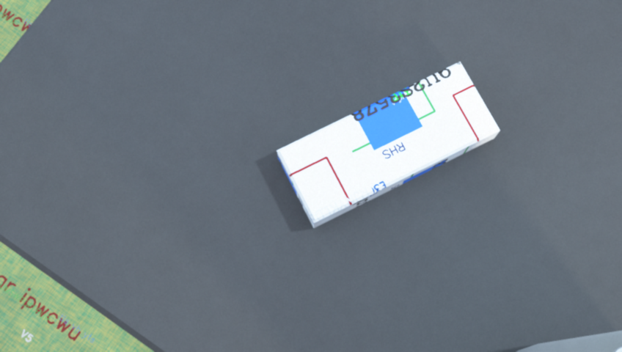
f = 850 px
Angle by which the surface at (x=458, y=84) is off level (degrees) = 0°
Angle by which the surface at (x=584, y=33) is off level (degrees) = 0°
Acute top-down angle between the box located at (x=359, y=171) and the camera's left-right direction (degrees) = 27°
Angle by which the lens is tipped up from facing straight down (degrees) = 13°
